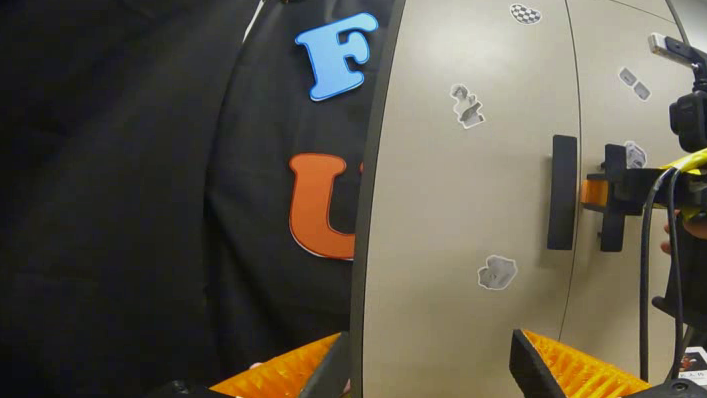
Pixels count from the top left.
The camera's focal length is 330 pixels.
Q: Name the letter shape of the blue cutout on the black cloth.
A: The blue cutout is shaped like a capital F.
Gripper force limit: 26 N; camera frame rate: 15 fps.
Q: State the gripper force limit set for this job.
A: The gripper force limit is 26 N.
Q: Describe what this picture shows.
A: Orange-padded gripper fingers are in front of a beige cabinet with dark handles and a few stickers, next to a black cloth with colourful letters on it, while another gripper is at a handle on the right.
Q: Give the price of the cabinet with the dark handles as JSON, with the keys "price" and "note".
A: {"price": null, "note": "The price can't be told from the photo."}
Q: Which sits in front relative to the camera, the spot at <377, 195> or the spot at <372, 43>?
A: spot at <377, 195>
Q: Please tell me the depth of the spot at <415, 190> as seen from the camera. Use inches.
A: 13.4
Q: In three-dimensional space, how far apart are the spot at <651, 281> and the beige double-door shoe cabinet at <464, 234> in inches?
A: 10.5
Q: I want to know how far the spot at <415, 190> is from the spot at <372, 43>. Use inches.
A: 28.5
